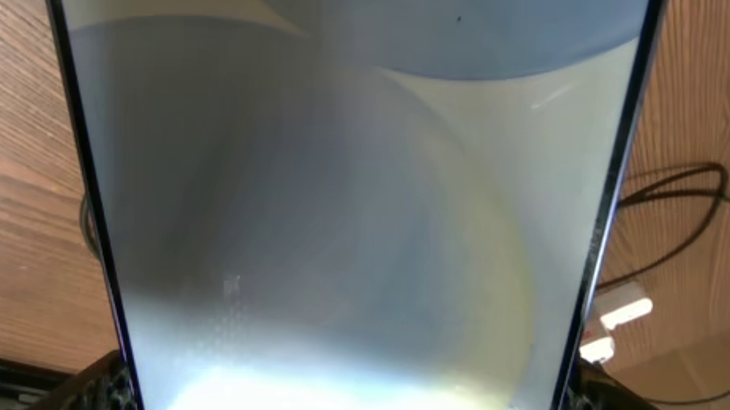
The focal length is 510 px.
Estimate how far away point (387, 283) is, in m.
0.079
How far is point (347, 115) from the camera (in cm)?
6.8
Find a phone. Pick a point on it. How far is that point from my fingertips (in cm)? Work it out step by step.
Where the fingertips would meet: at (350, 380), depth ≈ 9.5 cm
Phone: at (357, 79), depth ≈ 6.6 cm
Ahead = object depth − fingertip depth = 6.6 − 9.5 = -2.9 cm
Right of the fingertips ≈ 0.1 cm
Down from the fingertips ≈ -4.9 cm
Distance = √(ahead² + right² + down²) = √((-2.9)² + 0.1² + (-4.9)²) = 5.7 cm
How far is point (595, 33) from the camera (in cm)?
6.2
